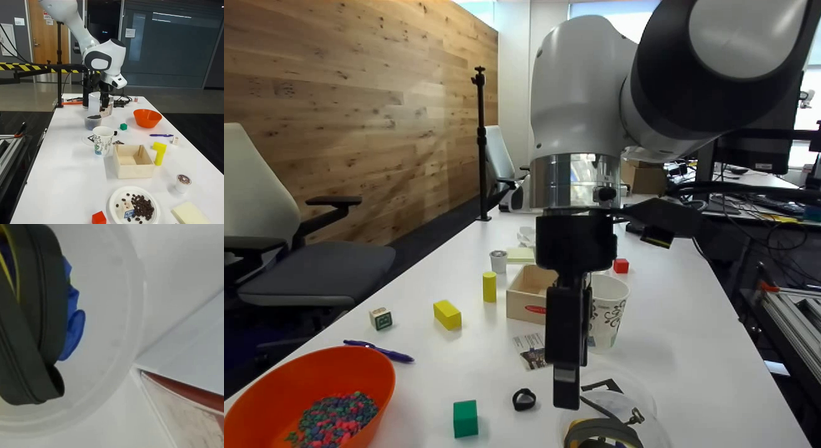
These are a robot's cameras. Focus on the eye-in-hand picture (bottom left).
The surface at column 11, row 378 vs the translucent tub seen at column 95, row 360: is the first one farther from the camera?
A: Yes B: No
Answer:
B
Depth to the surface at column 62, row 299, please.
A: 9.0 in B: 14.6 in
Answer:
A
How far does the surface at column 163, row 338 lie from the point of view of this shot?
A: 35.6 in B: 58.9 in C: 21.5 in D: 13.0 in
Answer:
D
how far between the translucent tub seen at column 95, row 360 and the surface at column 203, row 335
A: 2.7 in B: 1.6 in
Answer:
A
